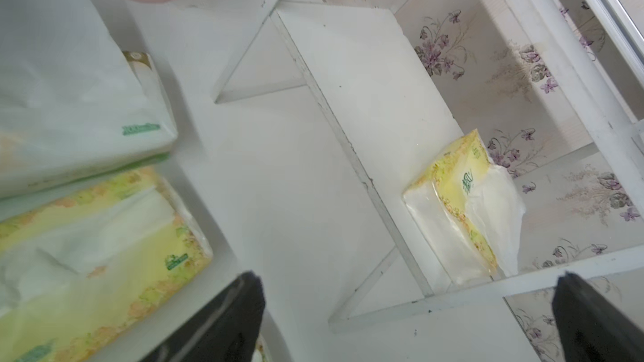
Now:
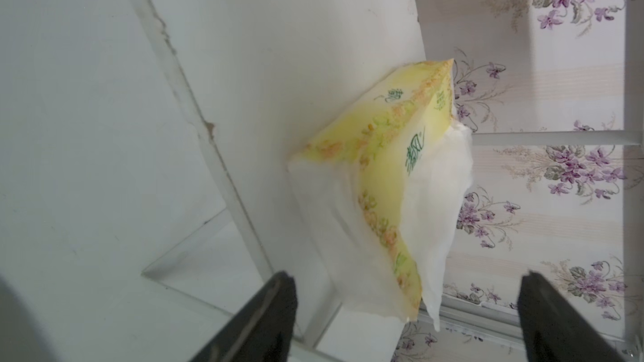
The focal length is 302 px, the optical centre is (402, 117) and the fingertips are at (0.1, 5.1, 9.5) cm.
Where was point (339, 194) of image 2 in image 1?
[430, 200]
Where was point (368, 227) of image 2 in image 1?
[448, 213]
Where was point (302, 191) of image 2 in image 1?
[413, 207]
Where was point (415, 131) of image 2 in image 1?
[464, 170]
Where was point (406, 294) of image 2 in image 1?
[482, 254]
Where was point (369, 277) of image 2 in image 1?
[459, 248]
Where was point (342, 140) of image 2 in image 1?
[425, 177]
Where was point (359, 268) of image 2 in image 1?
[453, 244]
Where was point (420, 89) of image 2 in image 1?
[459, 146]
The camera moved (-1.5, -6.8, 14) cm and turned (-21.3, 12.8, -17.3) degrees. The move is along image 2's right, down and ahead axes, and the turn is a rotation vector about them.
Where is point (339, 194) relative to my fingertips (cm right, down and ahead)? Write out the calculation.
Same point in image 1: (430, 200)
Lens distortion: small
With the camera's turn undone = (430, 200) rotated by (21.3, -12.8, 17.3) degrees = (354, 81)
Shift in y = 81 - 194 = -113 px
Pixels from centre = 81 - 117 = -36 px
Depth = (focal length · move down - pixels from centre · move ahead) / shift = (302 · (-6.8) - (-36) · 14) / (-113) = (-2053.6 - (-504)) / (-113) = -1549.6 / (-113) = 13.7 cm
Right of the camera ≈ -2.9 cm
Down from the camera ≈ 3.3 cm
From the fingertips = (right, down, depth) - fingertips = (-2.9, 3.3, 13.7) - (0.1, 5.1, 9.5) = (-3.0, -1.8, 4.2) cm
Would the fingertips close on that exact spot? no
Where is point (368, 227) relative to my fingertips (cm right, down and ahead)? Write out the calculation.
Same point in image 1: (448, 213)
Lens distortion: small
With the camera's turn undone = (448, 213) rotated by (21.3, -12.8, 17.3) degrees = (367, 98)
Shift in y = 98 - 227 = -129 px
Pixels from centre = 98 - 117 = -19 px
Depth = (focal length · move down - pixels from centre · move ahead) / shift = (302 · (-6.8) - (-19) · 14) / (-129) = (-2053.6 - (-266)) / (-129) = -1787.6 / (-129) = 13.9 cm
Right of the camera ≈ -1.6 cm
Down from the camera ≈ 4.7 cm
From the fingertips = (right, down, depth) - fingertips = (-1.6, 4.7, 13.9) - (0.1, 5.1, 9.5) = (-1.7, -0.4, 4.4) cm
Would the fingertips close on that exact spot? no
